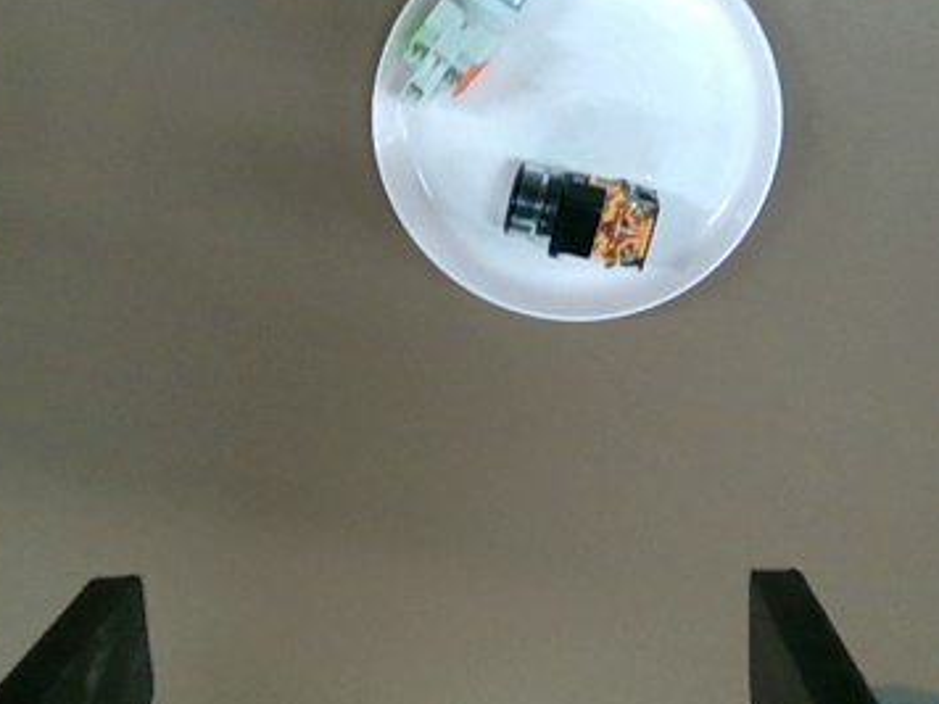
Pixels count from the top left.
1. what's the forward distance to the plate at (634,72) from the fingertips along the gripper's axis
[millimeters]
315 millimeters
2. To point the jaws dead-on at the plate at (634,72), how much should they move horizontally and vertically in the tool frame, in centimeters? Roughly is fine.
Right: 7 centimeters / up: 9 centimeters
